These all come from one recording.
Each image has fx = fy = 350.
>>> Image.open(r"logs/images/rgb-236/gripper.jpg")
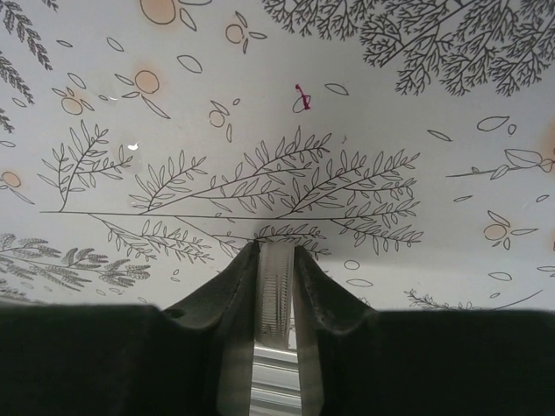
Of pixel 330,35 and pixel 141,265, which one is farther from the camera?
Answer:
pixel 141,265
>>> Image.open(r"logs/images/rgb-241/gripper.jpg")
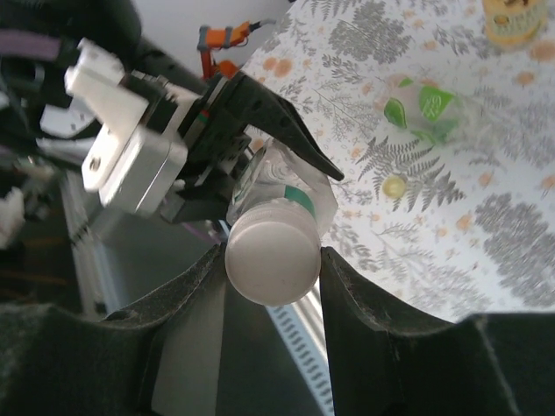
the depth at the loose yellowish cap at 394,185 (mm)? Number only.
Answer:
479
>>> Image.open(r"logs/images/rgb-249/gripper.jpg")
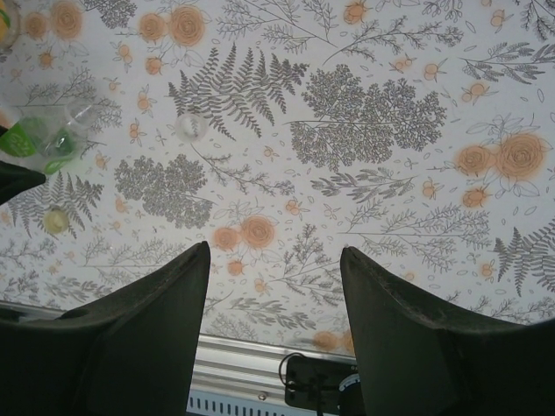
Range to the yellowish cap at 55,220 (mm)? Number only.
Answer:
459
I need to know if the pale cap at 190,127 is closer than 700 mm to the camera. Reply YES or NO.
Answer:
YES
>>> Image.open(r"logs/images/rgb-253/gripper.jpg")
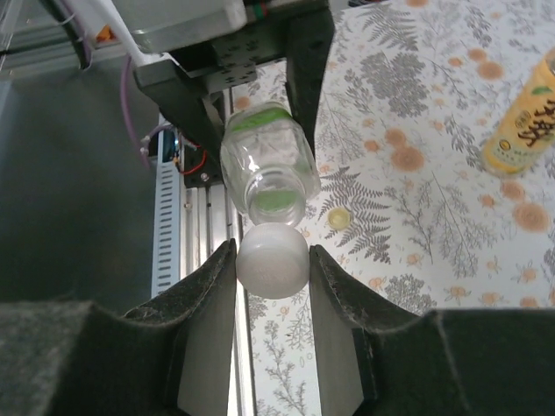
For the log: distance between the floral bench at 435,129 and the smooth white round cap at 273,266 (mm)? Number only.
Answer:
477
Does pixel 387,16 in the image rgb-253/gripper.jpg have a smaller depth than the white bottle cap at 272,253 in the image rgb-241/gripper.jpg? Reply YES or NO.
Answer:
NO
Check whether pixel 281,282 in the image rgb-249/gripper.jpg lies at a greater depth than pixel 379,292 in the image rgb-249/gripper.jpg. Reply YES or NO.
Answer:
YES
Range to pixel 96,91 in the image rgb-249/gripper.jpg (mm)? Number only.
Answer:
404
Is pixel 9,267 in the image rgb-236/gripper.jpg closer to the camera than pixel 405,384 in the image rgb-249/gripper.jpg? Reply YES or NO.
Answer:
NO
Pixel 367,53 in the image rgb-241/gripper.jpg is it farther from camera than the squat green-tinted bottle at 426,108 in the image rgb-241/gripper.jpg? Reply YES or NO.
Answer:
YES
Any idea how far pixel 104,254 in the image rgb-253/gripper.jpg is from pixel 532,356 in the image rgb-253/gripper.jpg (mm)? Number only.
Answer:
560
